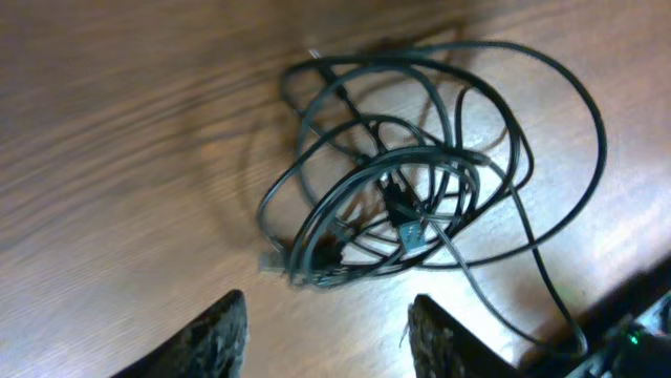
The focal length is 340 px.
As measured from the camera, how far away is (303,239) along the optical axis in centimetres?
19.8

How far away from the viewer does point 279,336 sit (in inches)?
8.59

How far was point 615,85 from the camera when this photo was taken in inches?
11.15

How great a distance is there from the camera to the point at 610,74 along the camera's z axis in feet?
0.908

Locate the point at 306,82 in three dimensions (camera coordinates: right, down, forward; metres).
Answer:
(-0.016, -0.057, 0.182)

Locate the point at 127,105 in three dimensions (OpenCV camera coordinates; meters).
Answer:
(-0.095, -0.038, 0.153)

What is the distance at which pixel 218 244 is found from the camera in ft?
0.611

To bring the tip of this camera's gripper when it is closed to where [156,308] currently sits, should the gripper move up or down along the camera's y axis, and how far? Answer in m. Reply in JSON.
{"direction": "down", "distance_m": 0.030}

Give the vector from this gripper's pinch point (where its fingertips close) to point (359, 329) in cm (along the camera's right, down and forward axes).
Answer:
(1.7, 6.6, 14.8)

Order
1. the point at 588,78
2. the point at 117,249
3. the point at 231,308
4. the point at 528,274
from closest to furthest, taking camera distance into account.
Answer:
the point at 231,308
the point at 117,249
the point at 588,78
the point at 528,274

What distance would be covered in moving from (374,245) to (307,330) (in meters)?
0.072

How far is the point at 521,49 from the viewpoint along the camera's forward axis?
0.233 metres

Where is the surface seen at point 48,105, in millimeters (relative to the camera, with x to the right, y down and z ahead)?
(-121, -35, 142)

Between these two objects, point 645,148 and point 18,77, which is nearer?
point 18,77

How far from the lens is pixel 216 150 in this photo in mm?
173

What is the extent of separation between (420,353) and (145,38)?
0.164m

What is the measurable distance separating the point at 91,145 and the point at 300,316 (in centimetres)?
15.1

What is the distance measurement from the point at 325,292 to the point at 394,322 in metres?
0.069

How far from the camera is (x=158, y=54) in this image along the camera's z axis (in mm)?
152

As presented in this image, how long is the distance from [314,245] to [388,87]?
0.335ft

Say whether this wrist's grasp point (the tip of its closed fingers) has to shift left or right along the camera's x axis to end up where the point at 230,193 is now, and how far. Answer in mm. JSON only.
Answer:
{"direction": "left", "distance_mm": 56}

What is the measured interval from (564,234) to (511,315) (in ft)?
0.293

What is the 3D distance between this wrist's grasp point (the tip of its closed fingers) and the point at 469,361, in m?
0.042

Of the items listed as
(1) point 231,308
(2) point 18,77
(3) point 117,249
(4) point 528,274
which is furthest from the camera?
(4) point 528,274

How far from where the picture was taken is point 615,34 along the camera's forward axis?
0.266m

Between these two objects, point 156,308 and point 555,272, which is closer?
point 156,308

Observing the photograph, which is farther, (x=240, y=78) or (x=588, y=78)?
(x=588, y=78)
